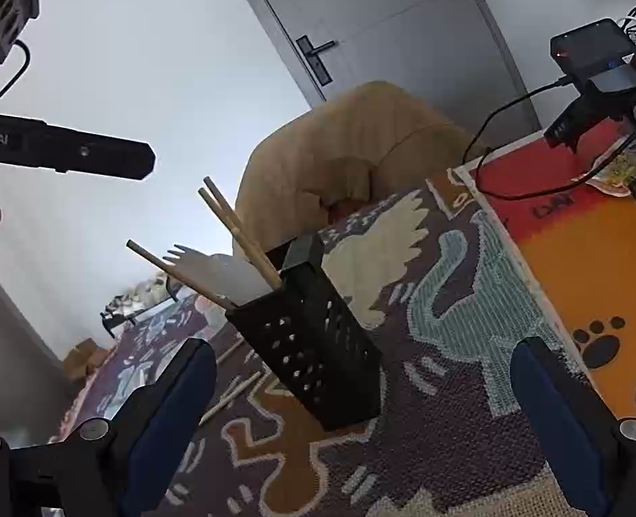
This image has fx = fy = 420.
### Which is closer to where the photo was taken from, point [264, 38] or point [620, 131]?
Point [620, 131] is nearer the lens.

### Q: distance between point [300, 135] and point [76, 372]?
It comes to 2.60 metres.

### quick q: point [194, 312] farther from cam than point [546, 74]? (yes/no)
no

